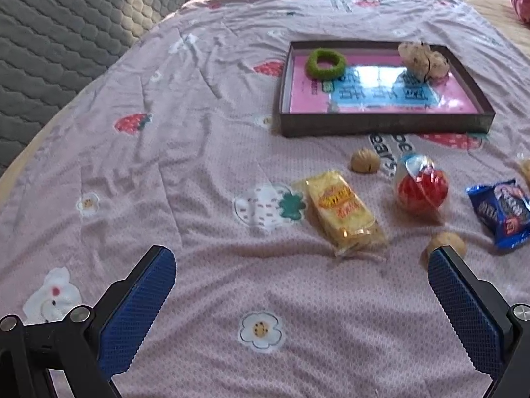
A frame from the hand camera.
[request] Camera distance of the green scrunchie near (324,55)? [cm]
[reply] 51.7 cm
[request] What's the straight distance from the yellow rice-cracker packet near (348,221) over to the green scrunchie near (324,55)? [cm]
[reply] 35.2 cm
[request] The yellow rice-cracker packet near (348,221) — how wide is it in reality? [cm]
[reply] 4.3 cm
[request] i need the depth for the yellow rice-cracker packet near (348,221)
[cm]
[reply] 26.1 cm
